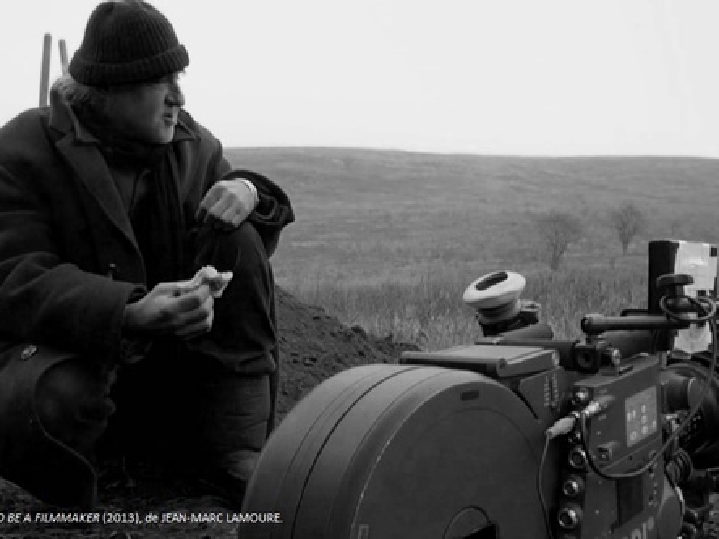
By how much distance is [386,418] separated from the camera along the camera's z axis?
1729 mm

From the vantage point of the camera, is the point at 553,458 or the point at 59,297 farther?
the point at 59,297

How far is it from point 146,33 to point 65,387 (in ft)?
3.13

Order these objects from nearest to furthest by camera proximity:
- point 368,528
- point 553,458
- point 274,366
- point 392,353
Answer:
point 368,528, point 553,458, point 274,366, point 392,353

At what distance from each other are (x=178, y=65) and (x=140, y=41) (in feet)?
0.41

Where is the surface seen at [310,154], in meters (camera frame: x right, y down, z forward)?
(-1.84, -4.29, 39.81)

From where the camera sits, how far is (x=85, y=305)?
2.62m

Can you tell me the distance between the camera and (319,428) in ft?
5.83

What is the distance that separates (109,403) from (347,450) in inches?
49.8

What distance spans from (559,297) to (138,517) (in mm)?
7316

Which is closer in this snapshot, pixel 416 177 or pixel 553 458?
pixel 553 458

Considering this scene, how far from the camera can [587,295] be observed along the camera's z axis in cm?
986

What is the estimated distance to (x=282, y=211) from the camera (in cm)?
316

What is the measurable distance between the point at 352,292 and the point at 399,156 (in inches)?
1178

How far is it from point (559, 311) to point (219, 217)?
614 cm

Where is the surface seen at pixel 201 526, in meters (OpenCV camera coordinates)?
(-0.43, 0.71, 2.94)

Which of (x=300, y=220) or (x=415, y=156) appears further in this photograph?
(x=415, y=156)

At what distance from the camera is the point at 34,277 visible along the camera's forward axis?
2705 mm

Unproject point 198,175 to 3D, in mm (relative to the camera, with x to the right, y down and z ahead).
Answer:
(-478, -278, 3163)

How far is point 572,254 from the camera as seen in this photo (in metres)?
21.5

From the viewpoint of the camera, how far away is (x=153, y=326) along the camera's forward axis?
2.62 m

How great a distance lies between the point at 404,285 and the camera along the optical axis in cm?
1225

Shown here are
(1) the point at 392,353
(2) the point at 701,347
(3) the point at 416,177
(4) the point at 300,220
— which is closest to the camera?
(2) the point at 701,347
